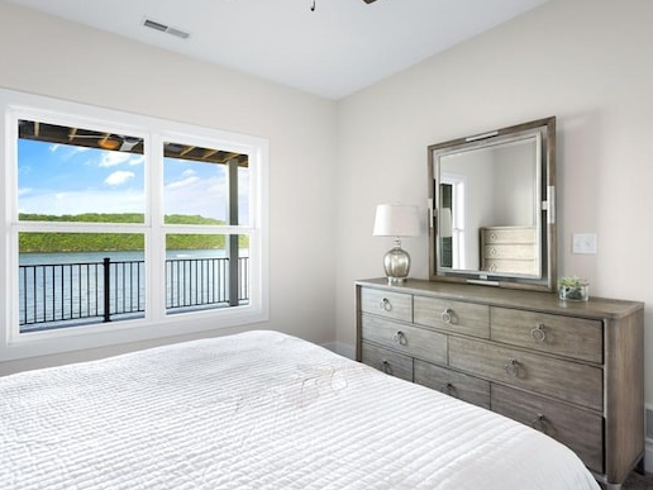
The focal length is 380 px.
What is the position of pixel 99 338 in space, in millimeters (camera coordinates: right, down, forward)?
(-1619, 666, 2718)

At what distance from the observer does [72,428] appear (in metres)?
1.03

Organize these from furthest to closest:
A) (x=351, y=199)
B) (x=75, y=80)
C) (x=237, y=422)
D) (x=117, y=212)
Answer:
(x=351, y=199) > (x=117, y=212) > (x=75, y=80) > (x=237, y=422)

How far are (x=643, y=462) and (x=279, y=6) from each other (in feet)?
11.0

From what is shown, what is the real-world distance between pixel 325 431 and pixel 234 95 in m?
3.08

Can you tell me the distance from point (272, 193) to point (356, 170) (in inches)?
34.7

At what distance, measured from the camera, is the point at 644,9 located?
205 centimetres

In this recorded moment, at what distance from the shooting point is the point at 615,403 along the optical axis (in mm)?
1735

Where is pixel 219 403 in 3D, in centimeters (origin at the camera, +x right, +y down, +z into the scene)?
(-33, 49, 120)

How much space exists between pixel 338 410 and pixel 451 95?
266 cm

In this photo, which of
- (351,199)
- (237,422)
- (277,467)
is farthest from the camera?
(351,199)

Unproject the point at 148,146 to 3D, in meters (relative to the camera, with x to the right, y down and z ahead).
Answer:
(-1.38, -0.77, 2.97)

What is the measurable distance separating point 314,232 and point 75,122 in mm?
2188

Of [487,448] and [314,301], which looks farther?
[314,301]

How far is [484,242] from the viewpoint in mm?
2738

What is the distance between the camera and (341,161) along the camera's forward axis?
404cm

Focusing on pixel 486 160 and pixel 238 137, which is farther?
pixel 238 137

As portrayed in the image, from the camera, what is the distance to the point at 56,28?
8.31 feet

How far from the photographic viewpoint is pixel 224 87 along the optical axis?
3.31 meters

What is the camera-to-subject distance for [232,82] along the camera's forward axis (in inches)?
132

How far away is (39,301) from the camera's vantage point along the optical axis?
4.06 m

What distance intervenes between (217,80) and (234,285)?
1878 millimetres

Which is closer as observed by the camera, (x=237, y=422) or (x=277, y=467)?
(x=277, y=467)
